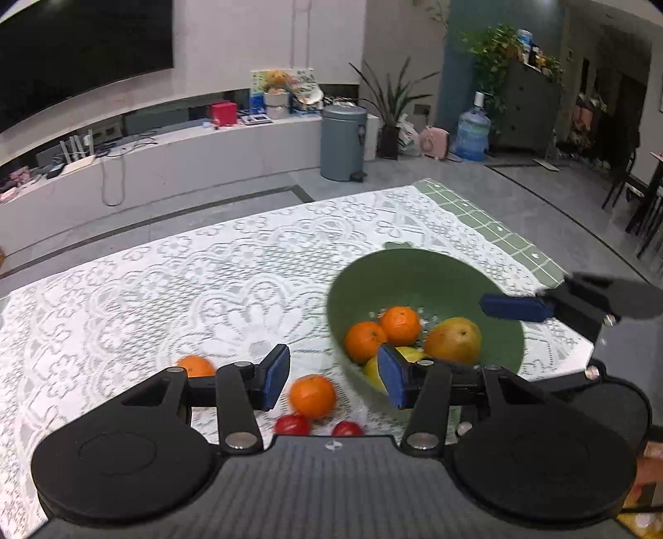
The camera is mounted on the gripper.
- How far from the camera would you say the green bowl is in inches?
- about 14.0 in
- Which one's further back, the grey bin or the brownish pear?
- the grey bin
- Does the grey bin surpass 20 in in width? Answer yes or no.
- no
